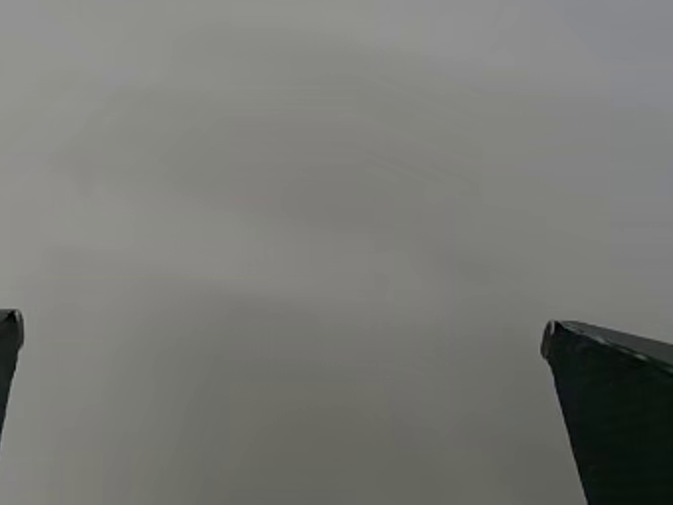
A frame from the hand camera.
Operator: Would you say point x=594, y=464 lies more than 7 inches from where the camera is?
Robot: no
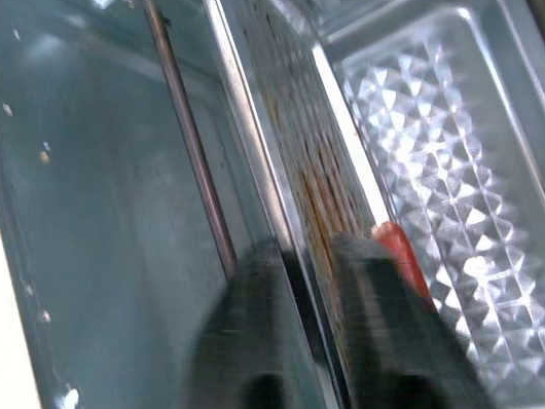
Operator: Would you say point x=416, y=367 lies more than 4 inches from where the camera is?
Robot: no
